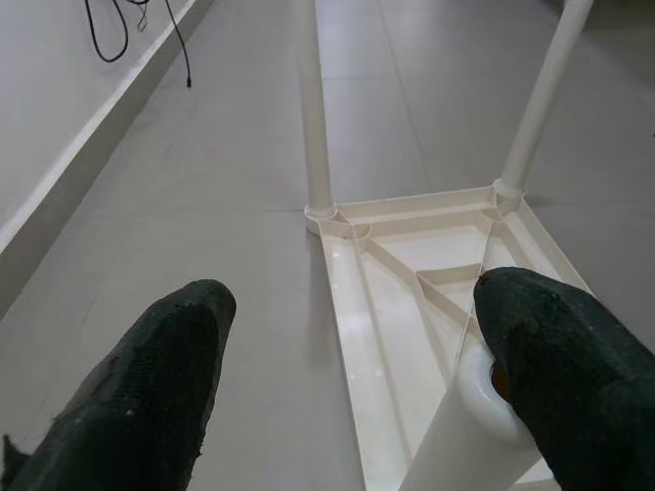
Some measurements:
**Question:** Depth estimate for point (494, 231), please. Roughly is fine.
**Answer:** 70 cm from the camera.

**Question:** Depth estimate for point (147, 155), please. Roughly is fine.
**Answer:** 91 cm from the camera.

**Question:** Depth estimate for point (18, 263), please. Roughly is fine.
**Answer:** 67 cm from the camera.

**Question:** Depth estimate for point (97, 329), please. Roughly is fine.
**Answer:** 60 cm from the camera.

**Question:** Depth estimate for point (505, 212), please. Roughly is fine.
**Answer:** 73 cm from the camera.

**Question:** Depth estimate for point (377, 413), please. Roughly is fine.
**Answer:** 49 cm from the camera.

